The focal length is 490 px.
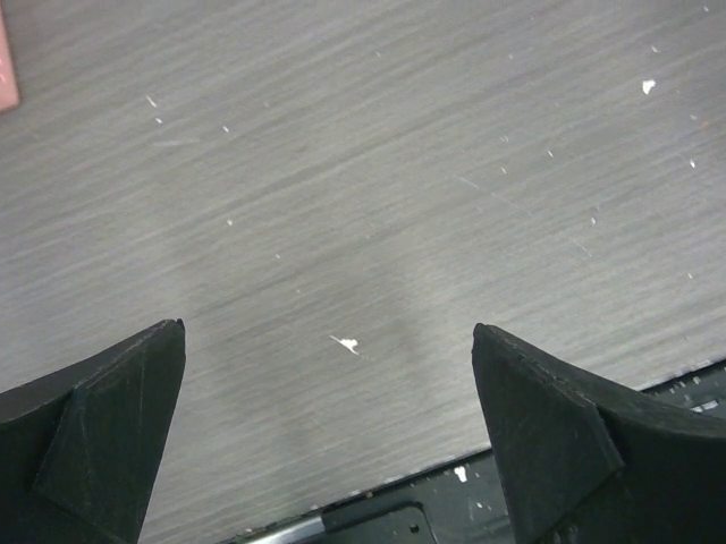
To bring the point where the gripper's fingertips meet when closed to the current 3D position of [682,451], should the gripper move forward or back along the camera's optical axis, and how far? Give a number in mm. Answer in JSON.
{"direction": "back", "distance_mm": 86}

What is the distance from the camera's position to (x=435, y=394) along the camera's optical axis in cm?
34.6

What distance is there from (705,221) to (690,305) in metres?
0.058

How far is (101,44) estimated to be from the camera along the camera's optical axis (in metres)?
0.383

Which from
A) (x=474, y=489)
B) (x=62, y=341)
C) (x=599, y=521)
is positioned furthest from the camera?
(x=62, y=341)

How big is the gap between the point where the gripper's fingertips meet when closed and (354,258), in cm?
21.0

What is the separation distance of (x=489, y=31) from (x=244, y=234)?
0.769ft

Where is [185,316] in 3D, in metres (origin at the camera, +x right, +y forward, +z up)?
(-0.134, 0.361, -0.034)

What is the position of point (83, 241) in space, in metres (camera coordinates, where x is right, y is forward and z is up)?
(-0.220, 0.371, 0.024)

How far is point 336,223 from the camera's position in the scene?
0.360 m

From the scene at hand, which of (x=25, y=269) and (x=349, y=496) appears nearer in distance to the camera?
(x=349, y=496)

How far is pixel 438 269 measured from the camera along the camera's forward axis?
0.353m

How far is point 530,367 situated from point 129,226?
1.129 feet

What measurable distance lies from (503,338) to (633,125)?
0.971 ft

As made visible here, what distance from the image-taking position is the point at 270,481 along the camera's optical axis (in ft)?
1.142

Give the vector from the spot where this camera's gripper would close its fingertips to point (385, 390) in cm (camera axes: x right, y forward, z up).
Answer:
(2.6, 20.0, -6.5)

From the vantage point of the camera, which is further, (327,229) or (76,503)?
(327,229)

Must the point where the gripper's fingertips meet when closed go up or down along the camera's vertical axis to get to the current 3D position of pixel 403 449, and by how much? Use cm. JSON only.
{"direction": "down", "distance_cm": 10.6}

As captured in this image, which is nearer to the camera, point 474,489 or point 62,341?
point 474,489

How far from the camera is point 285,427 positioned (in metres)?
0.350

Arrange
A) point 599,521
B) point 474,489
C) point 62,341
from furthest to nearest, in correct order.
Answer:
point 62,341 > point 474,489 > point 599,521

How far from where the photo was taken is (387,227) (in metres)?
0.358

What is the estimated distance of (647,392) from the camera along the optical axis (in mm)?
338

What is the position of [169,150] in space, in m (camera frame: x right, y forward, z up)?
(-0.150, 0.372, 0.095)

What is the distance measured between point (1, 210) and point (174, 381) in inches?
13.70

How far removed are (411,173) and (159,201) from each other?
19.3 cm

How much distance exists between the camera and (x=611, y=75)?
14.02 inches
